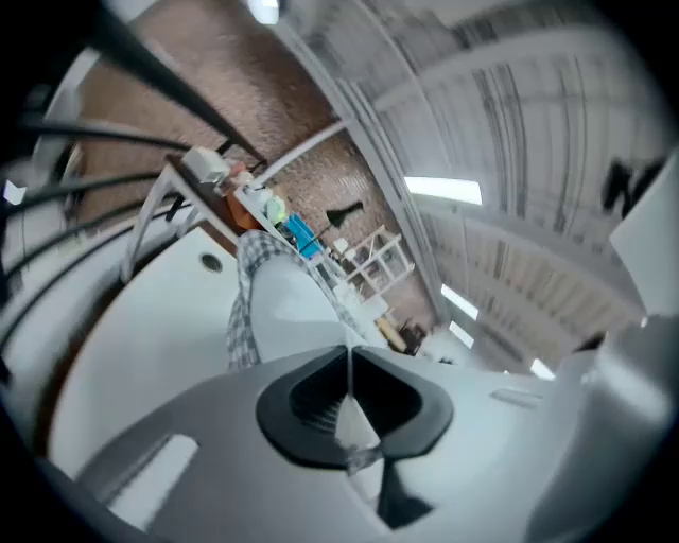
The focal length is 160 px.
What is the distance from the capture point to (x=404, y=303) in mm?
4883

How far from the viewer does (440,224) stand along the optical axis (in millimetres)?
3030

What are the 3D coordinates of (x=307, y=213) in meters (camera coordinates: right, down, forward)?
(-0.655, -0.954, 2.756)

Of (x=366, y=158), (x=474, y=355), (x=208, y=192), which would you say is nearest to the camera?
(x=208, y=192)

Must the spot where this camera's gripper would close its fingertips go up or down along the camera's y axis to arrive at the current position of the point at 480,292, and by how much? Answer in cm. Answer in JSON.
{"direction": "down", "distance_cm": 57.1}

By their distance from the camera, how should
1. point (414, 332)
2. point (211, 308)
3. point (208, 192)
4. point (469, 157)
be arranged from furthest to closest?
1. point (414, 332)
2. point (469, 157)
3. point (208, 192)
4. point (211, 308)

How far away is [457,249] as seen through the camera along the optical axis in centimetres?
308.6

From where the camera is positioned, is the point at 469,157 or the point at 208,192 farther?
the point at 469,157

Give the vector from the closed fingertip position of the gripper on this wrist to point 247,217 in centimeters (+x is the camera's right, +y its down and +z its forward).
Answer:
(-40.6, -25.7, 48.3)

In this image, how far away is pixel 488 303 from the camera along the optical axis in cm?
315.6

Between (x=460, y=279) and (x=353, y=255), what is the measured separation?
3.143 m

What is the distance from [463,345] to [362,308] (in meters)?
5.693

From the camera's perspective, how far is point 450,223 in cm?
272.6

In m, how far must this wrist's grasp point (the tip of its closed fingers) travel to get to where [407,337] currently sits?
3.607

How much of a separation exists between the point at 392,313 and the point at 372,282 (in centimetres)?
221.3

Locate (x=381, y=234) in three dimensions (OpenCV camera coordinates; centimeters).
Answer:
(80.1, -68.0, 332.6)

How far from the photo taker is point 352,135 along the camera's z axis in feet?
7.571

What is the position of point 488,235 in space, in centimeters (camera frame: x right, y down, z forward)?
(232.7, -49.6, 203.7)

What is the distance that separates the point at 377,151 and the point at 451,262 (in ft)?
9.425

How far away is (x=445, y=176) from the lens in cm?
205.2

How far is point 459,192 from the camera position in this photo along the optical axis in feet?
4.598

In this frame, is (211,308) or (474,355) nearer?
(211,308)

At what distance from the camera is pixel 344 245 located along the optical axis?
8.027ft

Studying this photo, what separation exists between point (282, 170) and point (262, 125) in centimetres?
81.2

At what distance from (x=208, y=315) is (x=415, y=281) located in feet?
16.196

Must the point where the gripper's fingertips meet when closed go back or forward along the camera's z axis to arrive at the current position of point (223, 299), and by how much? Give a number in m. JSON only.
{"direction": "forward", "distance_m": 0.188}

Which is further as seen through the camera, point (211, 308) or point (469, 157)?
point (469, 157)
